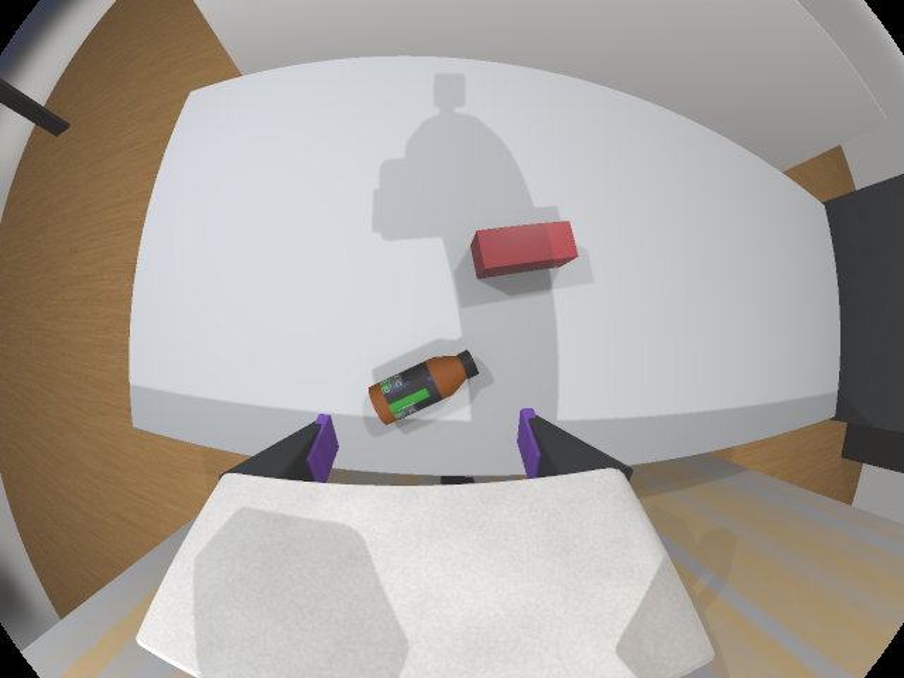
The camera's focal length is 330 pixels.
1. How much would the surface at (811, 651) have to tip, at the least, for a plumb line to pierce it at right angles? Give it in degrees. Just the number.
90
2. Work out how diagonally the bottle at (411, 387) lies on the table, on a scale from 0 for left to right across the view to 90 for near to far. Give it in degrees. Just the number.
25
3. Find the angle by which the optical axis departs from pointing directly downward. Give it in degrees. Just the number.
4
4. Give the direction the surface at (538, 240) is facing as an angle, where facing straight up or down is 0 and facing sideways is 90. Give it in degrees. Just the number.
0
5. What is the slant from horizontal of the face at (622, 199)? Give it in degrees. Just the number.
0
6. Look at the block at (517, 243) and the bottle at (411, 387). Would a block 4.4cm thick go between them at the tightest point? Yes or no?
yes
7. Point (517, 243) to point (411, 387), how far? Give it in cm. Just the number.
18.6
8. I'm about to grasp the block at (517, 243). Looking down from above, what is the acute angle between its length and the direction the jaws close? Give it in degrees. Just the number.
8
